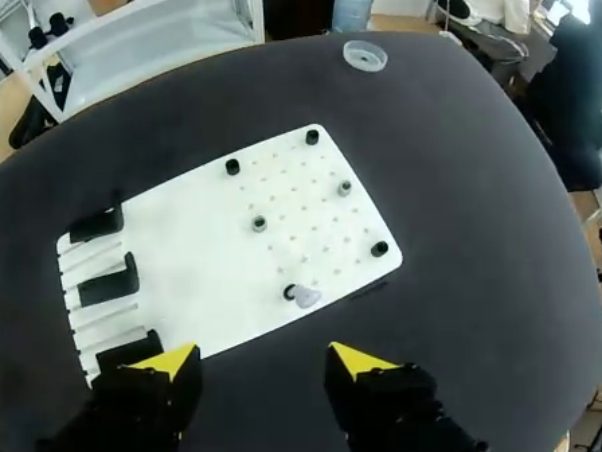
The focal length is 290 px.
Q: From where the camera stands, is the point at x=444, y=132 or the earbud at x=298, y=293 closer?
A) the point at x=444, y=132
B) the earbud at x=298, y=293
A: B) the earbud at x=298, y=293
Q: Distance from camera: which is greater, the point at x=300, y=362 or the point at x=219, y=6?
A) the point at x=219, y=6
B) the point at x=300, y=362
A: A) the point at x=219, y=6
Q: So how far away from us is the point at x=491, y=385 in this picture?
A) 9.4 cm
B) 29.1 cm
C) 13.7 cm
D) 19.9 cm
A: D) 19.9 cm
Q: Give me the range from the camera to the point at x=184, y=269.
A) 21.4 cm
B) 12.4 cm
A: A) 21.4 cm
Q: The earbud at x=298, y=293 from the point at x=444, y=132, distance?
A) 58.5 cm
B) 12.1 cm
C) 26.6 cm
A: C) 26.6 cm
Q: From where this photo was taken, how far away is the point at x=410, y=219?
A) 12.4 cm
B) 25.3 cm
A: B) 25.3 cm
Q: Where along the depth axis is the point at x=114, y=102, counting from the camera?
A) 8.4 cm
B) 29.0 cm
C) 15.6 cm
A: B) 29.0 cm
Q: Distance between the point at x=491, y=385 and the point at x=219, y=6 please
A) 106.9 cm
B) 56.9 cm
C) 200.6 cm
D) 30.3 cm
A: C) 200.6 cm
